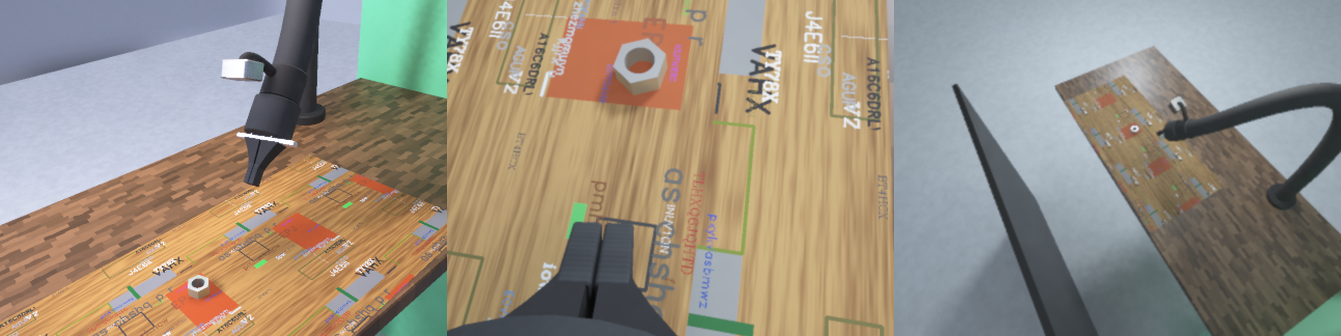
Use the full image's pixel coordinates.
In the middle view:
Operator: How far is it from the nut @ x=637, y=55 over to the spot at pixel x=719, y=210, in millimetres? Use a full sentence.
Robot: The distance from the nut @ x=637, y=55 to the spot at pixel x=719, y=210 is 99 millimetres.
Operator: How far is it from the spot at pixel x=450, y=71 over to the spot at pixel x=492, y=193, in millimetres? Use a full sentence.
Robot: The distance from the spot at pixel x=450, y=71 to the spot at pixel x=492, y=193 is 87 millimetres.
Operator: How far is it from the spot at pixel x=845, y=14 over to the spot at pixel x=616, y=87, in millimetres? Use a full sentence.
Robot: The distance from the spot at pixel x=845, y=14 to the spot at pixel x=616, y=87 is 137 millimetres.
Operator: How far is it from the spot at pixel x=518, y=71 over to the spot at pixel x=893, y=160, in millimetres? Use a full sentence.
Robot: The distance from the spot at pixel x=518, y=71 to the spot at pixel x=893, y=160 is 210 millimetres.
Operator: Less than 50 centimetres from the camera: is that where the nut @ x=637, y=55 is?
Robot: yes
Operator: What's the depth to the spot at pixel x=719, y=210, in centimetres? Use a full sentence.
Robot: The spot at pixel x=719, y=210 is at a depth of 23.3 centimetres.
